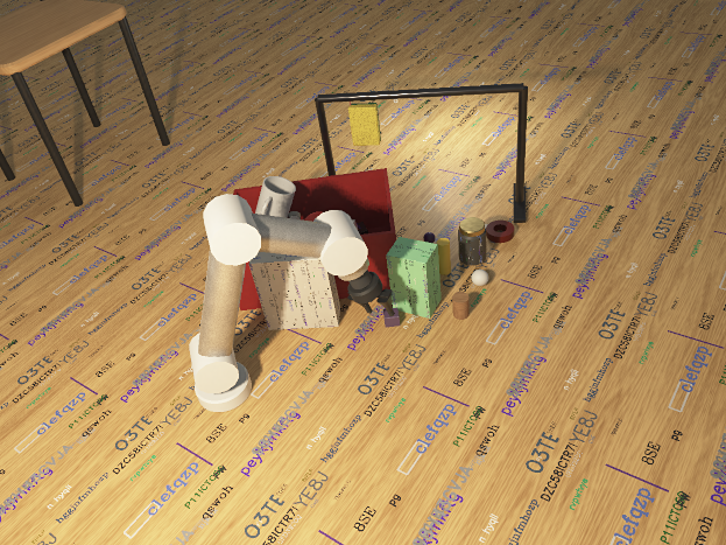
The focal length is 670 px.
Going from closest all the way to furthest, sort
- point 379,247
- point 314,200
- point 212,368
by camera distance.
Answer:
1. point 212,368
2. point 379,247
3. point 314,200

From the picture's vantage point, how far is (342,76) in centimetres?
245.8

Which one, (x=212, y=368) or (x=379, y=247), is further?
(x=379, y=247)

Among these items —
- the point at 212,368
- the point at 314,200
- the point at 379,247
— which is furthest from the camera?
the point at 314,200

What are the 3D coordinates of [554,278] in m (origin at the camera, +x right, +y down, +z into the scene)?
(0.423, 0.013, 1.511)

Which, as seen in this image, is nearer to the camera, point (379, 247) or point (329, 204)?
point (379, 247)

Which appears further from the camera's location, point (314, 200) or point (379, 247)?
point (314, 200)

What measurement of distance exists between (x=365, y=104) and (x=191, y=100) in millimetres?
1102

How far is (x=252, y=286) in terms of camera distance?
150.7 cm

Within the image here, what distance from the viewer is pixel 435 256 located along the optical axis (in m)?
1.402

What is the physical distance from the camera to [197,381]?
126.5cm

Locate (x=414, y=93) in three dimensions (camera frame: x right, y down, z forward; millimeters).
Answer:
(118, -415, 1567)

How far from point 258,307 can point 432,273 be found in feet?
1.385

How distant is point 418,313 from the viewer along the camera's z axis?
57.67 inches

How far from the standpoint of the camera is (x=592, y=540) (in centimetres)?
105.5

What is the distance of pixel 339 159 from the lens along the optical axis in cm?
201.6

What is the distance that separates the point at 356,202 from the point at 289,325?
1.250 ft

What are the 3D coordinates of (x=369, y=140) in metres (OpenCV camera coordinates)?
(0.017, -0.326, 1.657)

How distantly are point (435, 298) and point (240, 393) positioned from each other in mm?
464

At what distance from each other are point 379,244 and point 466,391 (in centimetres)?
36.4

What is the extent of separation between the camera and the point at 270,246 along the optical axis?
3.792 ft

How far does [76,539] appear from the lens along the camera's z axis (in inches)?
45.22

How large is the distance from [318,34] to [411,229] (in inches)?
56.74
